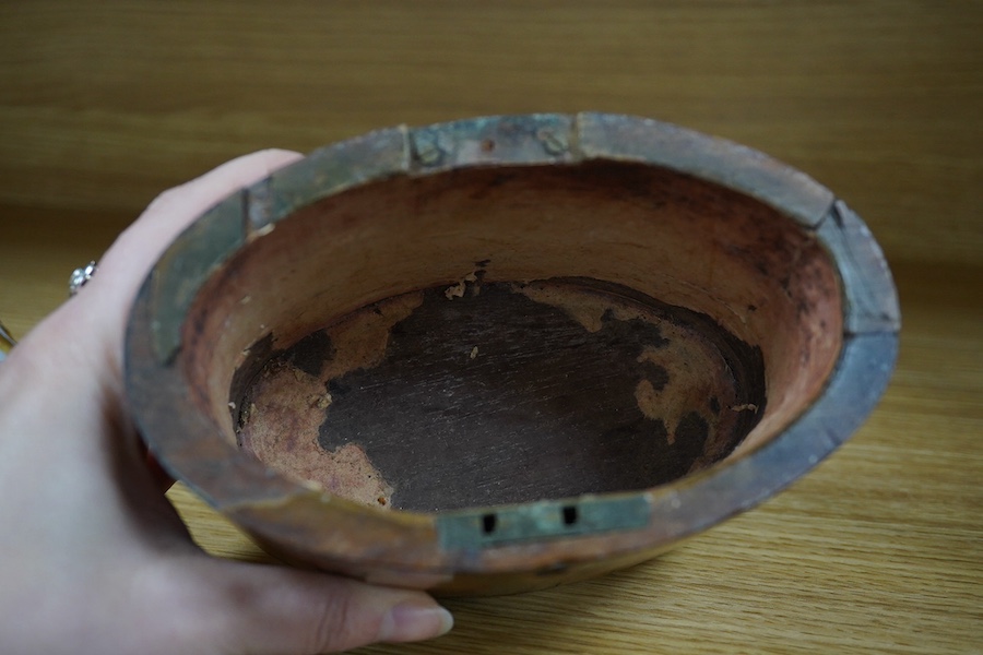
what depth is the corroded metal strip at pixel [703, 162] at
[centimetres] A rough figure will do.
36 centimetres.
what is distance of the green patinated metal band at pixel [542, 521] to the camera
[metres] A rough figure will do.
0.32 metres.
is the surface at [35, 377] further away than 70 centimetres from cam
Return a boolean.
False
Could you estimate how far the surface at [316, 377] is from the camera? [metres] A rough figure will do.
0.42 metres.
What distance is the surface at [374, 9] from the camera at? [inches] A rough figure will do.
20 inches.
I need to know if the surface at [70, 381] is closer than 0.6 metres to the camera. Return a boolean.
True
